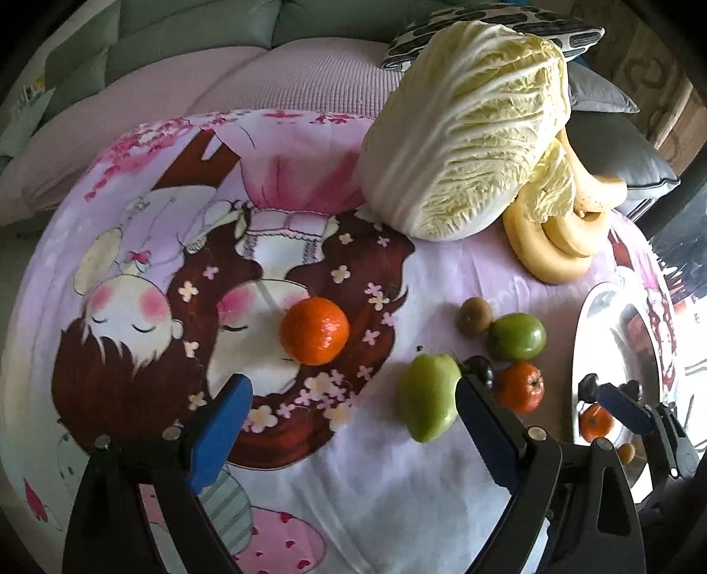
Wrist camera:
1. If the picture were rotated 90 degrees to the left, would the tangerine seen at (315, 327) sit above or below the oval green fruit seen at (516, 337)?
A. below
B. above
A
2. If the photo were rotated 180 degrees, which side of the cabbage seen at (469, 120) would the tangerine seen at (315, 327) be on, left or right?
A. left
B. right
B
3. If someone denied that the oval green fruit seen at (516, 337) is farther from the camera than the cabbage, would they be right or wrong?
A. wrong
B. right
A
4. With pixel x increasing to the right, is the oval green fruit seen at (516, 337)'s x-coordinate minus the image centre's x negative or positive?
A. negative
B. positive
B
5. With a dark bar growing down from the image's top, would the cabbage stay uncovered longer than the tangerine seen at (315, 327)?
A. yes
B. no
B
